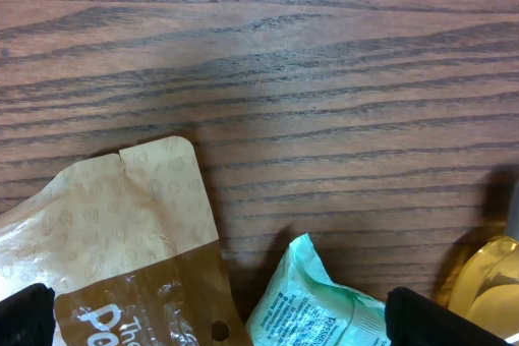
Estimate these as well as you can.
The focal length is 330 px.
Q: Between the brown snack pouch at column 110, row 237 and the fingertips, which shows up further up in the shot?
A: the brown snack pouch at column 110, row 237
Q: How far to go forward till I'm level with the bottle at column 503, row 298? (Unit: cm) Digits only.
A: 2.3
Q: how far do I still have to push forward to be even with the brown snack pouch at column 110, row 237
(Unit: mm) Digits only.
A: 25
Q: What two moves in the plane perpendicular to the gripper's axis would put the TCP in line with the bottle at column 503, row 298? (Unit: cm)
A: right by 10.4, down by 2.0
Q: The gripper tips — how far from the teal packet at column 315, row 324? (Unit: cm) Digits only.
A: 4.6
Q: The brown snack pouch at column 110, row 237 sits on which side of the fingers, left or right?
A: left
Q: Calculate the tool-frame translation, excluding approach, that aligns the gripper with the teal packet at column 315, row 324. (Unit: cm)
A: right by 3.3, down by 2.7
